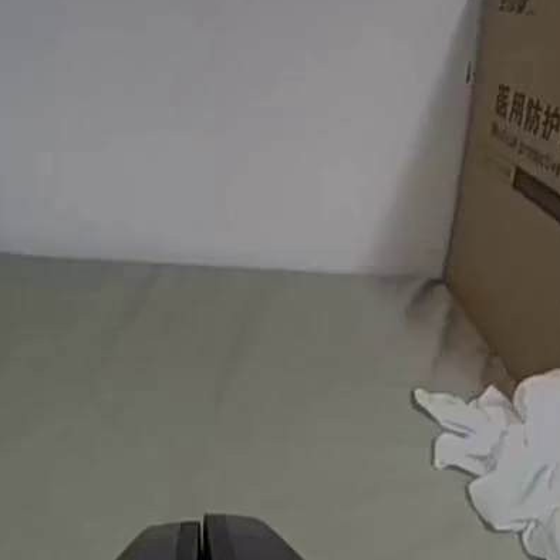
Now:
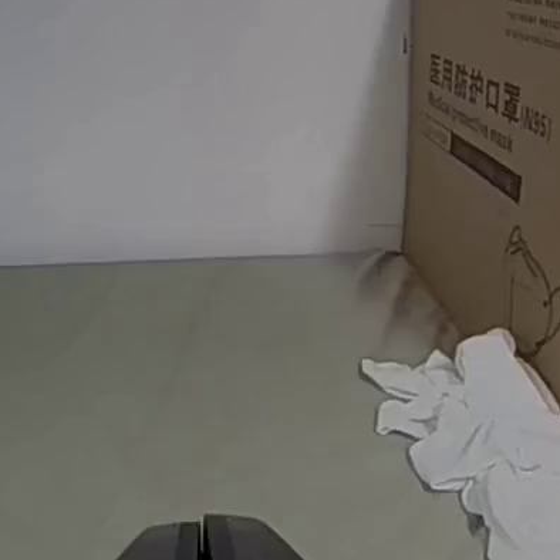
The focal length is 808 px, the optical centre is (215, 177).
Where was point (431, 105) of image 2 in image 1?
[494, 137]
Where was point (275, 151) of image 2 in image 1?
[328, 167]
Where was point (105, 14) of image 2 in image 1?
[172, 9]
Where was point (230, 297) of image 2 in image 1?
[275, 312]
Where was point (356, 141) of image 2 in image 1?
[409, 165]
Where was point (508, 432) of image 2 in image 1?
out of view
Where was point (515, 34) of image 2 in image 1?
out of view
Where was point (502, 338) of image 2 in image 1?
out of view
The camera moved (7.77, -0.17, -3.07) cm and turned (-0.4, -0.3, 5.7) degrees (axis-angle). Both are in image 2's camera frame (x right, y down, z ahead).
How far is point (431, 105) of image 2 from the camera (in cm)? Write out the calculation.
In image 1: (494, 137)
Lens distortion: too large to triangulate
Depth ≈ 106.3 cm
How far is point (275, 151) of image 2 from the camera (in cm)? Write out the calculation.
In image 1: (328, 167)
Lens distortion: small
Corrected for the turn = (328, 167) rotated by (0.4, 0.3, -5.7) degrees = (330, 150)
Disparity in x = 330 − 275 = 55 px
Pixels from centre = 330 − 215 = 115 px
Depth = (focal length × move right − pixels from centre × move ahead) ÷ disparity = (808 × 7.77 − 115 × (-3.07)) ÷ 55 = (6278.16 − (-353.05)) ÷ 55 = 6631.21 ÷ 55 = 120.6 cm
